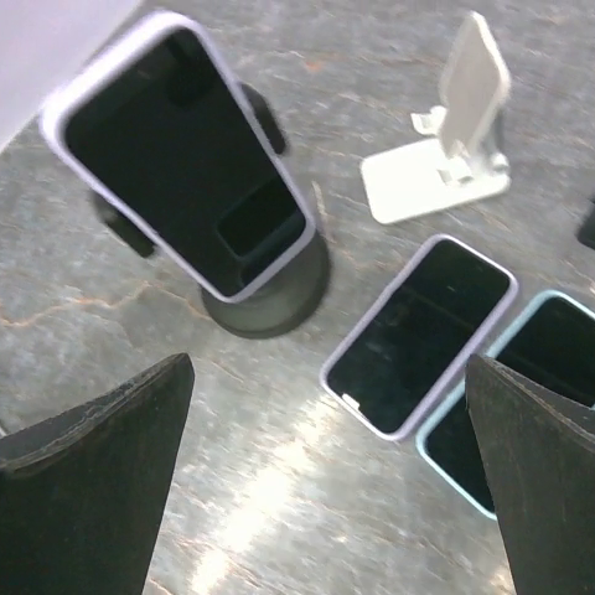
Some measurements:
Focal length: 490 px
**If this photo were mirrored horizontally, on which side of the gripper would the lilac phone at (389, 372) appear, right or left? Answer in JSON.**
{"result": "left"}

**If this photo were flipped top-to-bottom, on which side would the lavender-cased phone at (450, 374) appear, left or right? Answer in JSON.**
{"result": "right"}

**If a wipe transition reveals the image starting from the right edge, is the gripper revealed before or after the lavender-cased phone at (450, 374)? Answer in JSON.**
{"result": "after"}

